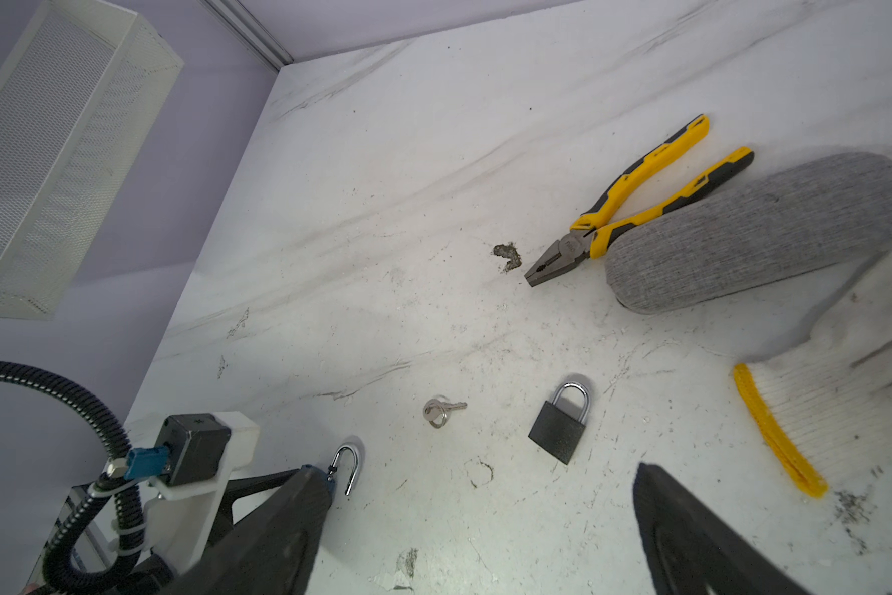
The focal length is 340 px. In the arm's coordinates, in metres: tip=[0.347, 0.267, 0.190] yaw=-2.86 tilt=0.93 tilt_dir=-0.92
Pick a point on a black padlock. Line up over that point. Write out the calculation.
Black padlock: at (556, 431)
Spot straight below the gripper: (574, 453)
Error right in the picture: about -0.011 m
Error up in the picture: about 0.013 m
Picture right, in the arm's axes = (cos(yaw), sin(yaw)) = (cos(-2.86), sin(-2.86)) = (-0.961, -0.278)
Picture up, in the arm's axes = (-sin(yaw), cos(yaw)) = (0.278, -0.961)
Move = error right * picture right + error up * picture up = -0.011 * (-0.961, -0.278) + 0.013 * (0.278, -0.961) = (0.014, -0.009) m
New position = tip + move = (0.347, 0.267) + (0.014, -0.009) = (0.361, 0.258) m
Length of the move = sqrt(0.014^2 + (-0.009)^2) = 0.017 m
Lined up to begin with (within 0.02 m)? 0.017 < 0.02, so yes
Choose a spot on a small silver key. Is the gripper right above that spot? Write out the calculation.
Small silver key: at (436, 408)
Spot straight below the gripper: (574, 453)
Error right in the picture: about -0.112 m
Error up in the picture: about 0.033 m
Picture right, in the arm's axes = (cos(yaw), sin(yaw)) = (cos(-2.86), sin(-2.86)) = (-0.961, -0.278)
Picture up, in the arm's axes = (-sin(yaw), cos(yaw)) = (0.278, -0.961)
Move = error right * picture right + error up * picture up = -0.112 * (-0.961, -0.278) + 0.033 * (0.278, -0.961) = (0.117, -0.001) m
New position = tip + move = (0.347, 0.267) + (0.117, -0.001) = (0.464, 0.266) m
Length of the move = sqrt(0.117^2 + (-0.001)^2) = 0.117 m
Lined up (within 0.02 m)? 0.117 >= 0.02, so no
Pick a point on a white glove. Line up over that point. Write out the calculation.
White glove: at (850, 402)
Spot straight below the gripper: (574, 453)
Error right in the picture: about 0.148 m
Error up in the picture: about 0.026 m
Picture right, in the arm's axes = (cos(yaw), sin(yaw)) = (cos(-2.86), sin(-2.86)) = (-0.961, -0.278)
Picture up, in the arm's axes = (-sin(yaw), cos(yaw)) = (0.278, -0.961)
Move = error right * picture right + error up * picture up = 0.148 * (-0.961, -0.278) + 0.026 * (0.278, -0.961) = (-0.135, -0.066) m
New position = tip + move = (0.347, 0.267) + (-0.135, -0.066) = (0.212, 0.201) m
Length of the move = sqrt((-0.135)^2 + (-0.066)^2) = 0.150 m
Lined up to begin with (within 0.02 m)? 0.150 >= 0.02, so no
